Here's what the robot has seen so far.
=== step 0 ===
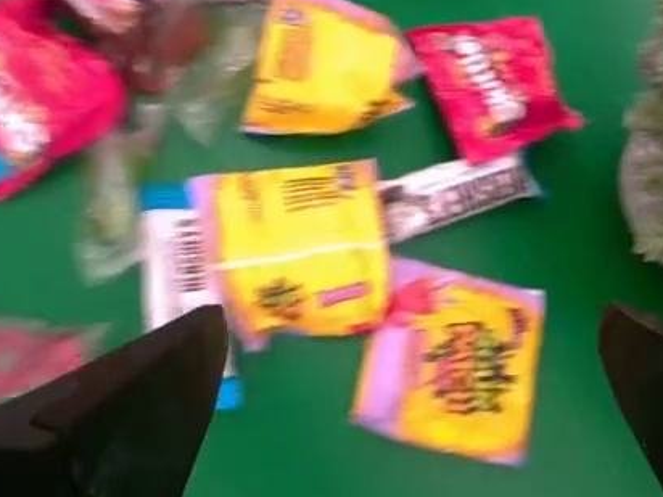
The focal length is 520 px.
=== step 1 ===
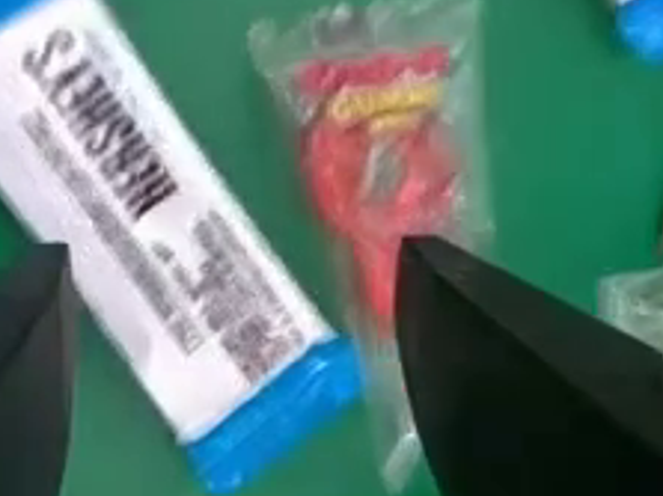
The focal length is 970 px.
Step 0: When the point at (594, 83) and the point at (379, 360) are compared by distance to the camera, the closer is the point at (379, 360).
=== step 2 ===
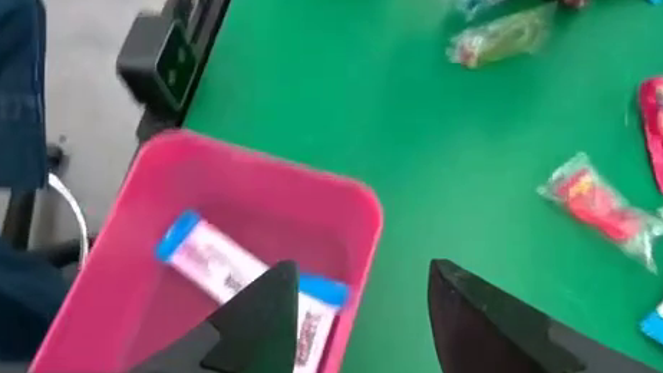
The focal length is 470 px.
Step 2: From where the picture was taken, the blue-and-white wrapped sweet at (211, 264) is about 0.26 m away.
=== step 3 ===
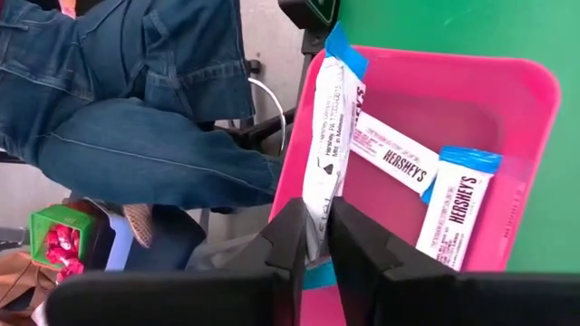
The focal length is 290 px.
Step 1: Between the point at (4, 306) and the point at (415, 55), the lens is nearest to the point at (4, 306).
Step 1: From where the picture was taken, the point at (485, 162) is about 0.18 m away.
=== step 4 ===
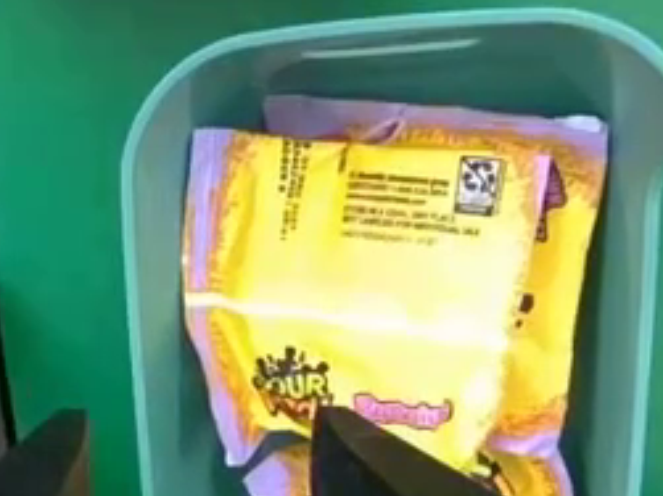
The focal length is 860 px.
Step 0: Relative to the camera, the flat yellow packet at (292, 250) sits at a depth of 0.22 m.
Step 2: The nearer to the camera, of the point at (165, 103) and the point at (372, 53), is the point at (165, 103).
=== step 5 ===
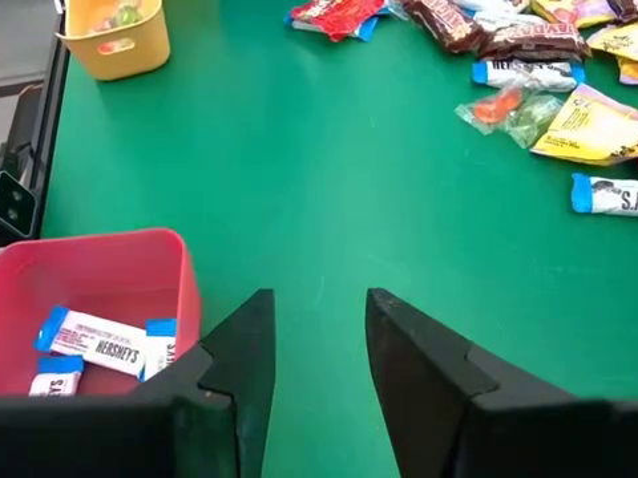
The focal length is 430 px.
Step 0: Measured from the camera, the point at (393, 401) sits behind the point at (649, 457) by 0.13 m.
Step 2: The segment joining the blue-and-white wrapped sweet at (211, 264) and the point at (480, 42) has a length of 0.24 m.
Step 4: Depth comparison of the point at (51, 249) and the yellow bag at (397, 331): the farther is the point at (51, 249).
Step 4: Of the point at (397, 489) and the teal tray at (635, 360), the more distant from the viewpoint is the teal tray at (635, 360).
